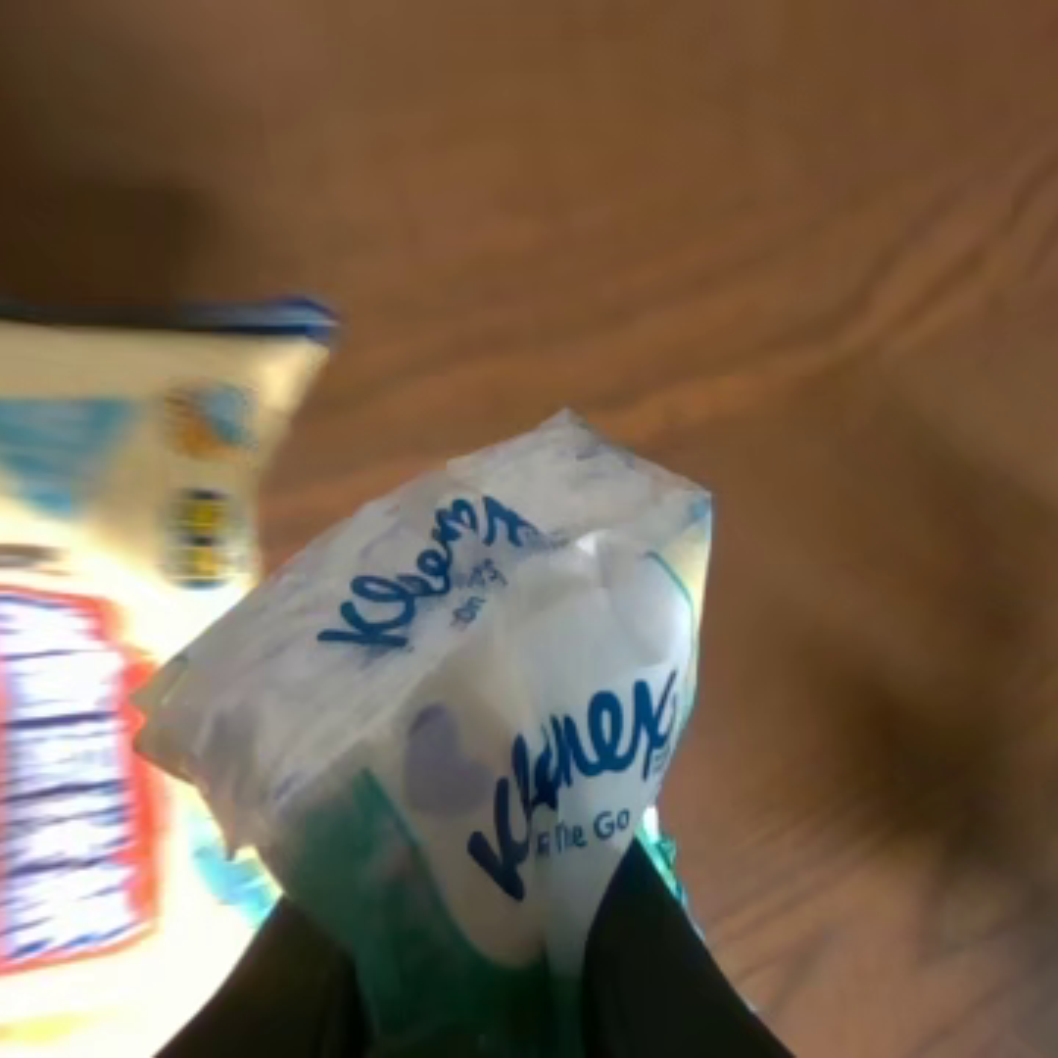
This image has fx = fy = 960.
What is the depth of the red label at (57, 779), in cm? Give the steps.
True size ~ 7.2 cm
Edges: (51, 595), (63, 959)
Size in pixels = sqrt((63 - 51)**2 + (959 - 595)**2) = 364 px
Depth = focal length * true size / size in pixels = 960 * 7.2 / 364 = 19.0 cm
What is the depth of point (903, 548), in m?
0.363
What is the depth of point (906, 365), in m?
0.368
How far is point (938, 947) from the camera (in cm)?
36.3
